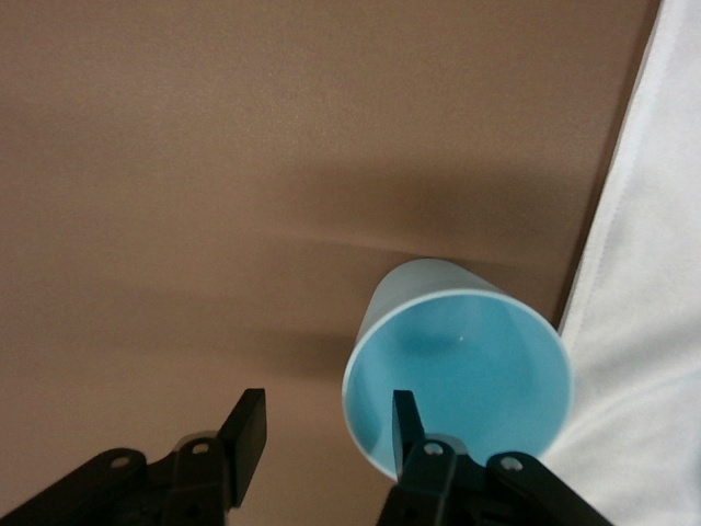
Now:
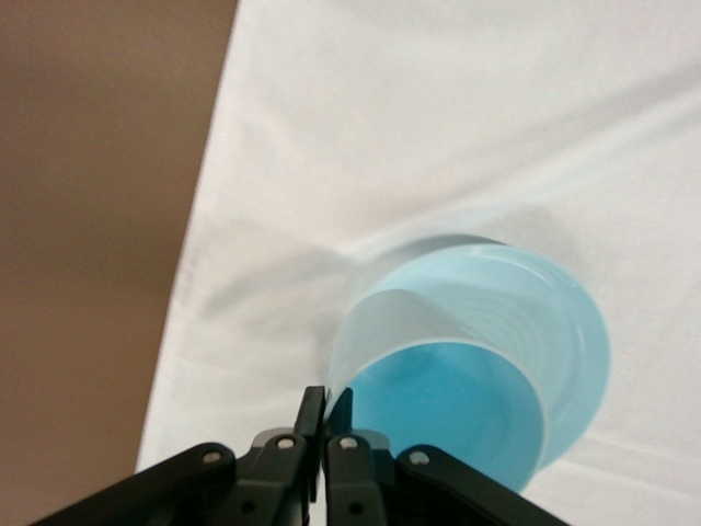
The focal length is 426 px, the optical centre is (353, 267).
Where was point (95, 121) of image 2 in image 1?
[446, 236]
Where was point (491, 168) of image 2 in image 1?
out of view
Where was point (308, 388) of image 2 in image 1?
on the gripper
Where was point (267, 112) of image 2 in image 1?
[655, 196]
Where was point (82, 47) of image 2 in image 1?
[437, 156]
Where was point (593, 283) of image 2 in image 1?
out of view
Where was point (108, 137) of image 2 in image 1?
[461, 252]
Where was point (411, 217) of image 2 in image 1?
out of view
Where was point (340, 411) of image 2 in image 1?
on the gripper
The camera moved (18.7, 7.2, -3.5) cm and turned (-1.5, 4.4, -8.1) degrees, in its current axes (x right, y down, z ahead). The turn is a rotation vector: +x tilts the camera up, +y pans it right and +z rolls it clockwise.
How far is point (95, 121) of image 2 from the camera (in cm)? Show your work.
Same point in image 1: (446, 236)
Lens distortion: small
Without the rotation = (446, 236) rotated by (1.5, -4.4, 8.1) degrees = (417, 236)
Disparity in x = 417 − 95 = 322 px
Pixels from centre = 417 − 353 = 64 px
Depth = (focal length × move right − pixels from centre × move ahead) / disparity = (426 × 18.7 − 64 × (-3.5)) / 322 = (7966.2 − (-224)) / 322 = 8190.2 / 322 = 25.4 cm
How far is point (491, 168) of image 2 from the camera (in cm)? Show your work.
Same point in image 1: out of view, so can't triangulate
Depth by eye ≈ 26.2 cm
